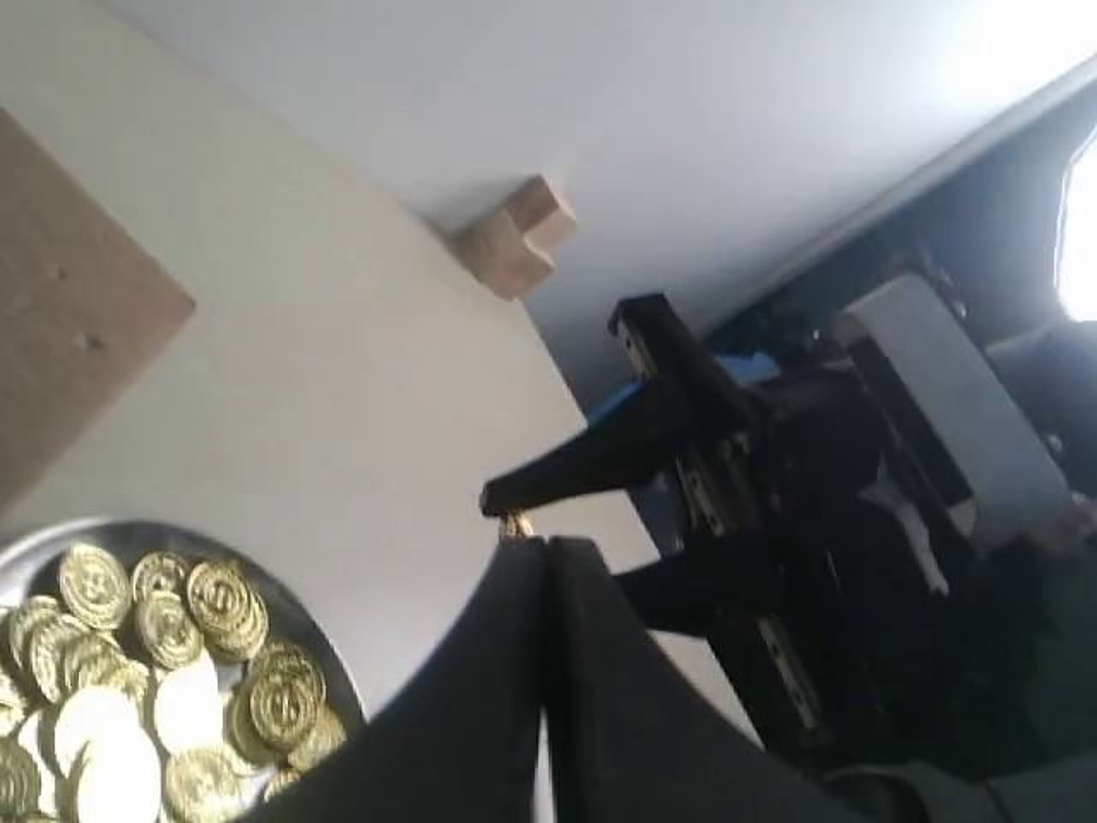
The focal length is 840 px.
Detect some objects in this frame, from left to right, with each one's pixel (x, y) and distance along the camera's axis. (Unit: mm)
1. round metal tray: [28, 564]; 307 mm
2. wooden block: [84, 307]; 257 mm
3. wooden block: [494, 249]; 1019 mm
4. wooden block: [539, 211]; 1008 mm

